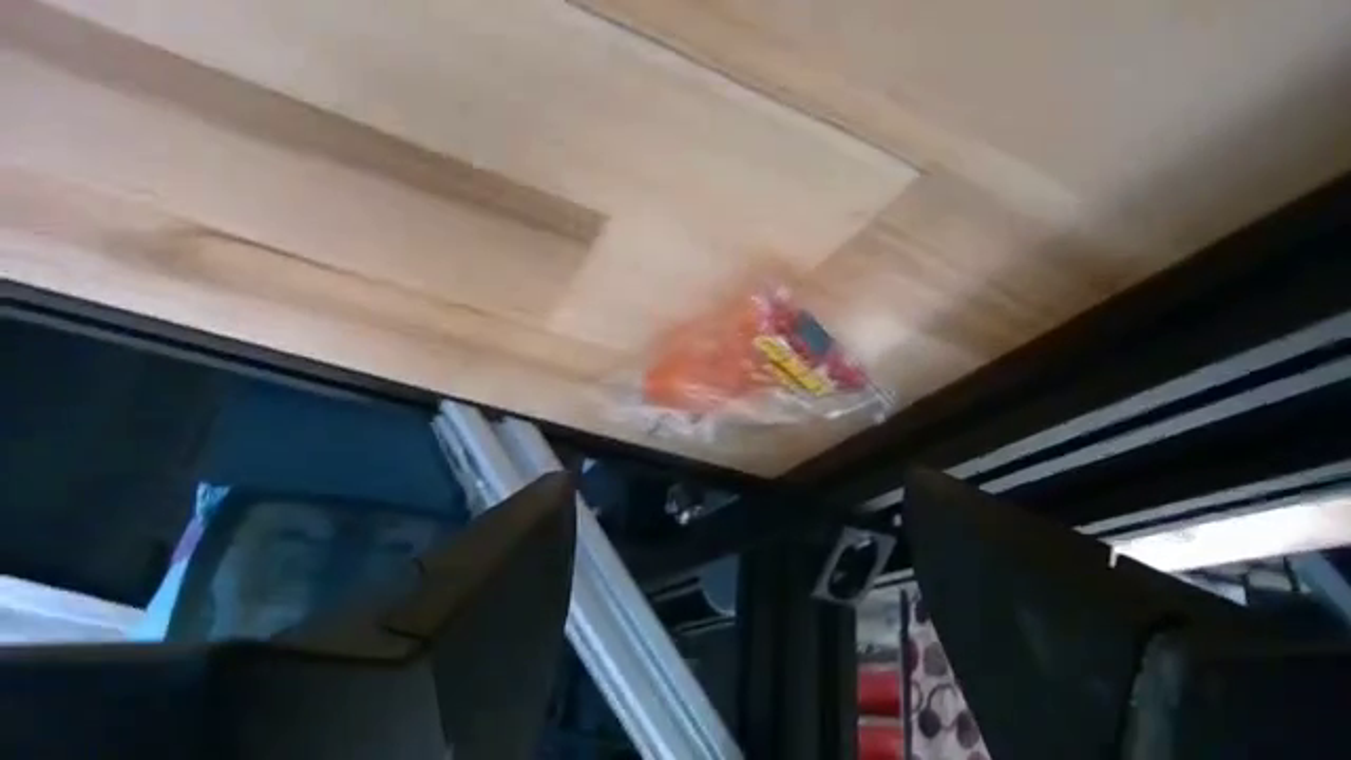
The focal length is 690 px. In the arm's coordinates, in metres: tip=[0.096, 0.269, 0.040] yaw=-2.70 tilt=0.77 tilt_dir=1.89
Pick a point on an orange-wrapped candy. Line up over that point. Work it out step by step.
Orange-wrapped candy: pixel (754, 364)
Where the gripper would land: (773, 304)
Offset right in the picture ≈ -0.002 m
Offset up in the picture ≈ -0.021 m
Picture right, in the arm's axes = (cos(yaw), sin(yaw)) = (cos(-2.70), sin(-2.70)) = (-0.904, -0.427)
Picture up, in the arm's axes = (-sin(yaw), cos(yaw)) = (0.427, -0.904)
Move = offset right * picture right + offset up * picture up = -0.002 * (-0.904, -0.427) + (-0.021) * (0.427, -0.904) = (-0.007, 0.020) m
New position = tip + move = (0.096, 0.269) + (-0.007, 0.020) = (0.089, 0.289) m
Distance to move = sqrt((-0.007)^2 + 0.020^2) = 0.021 m
Lined up before the move (within 0.02 m)? 0.021 >= 0.02, so no
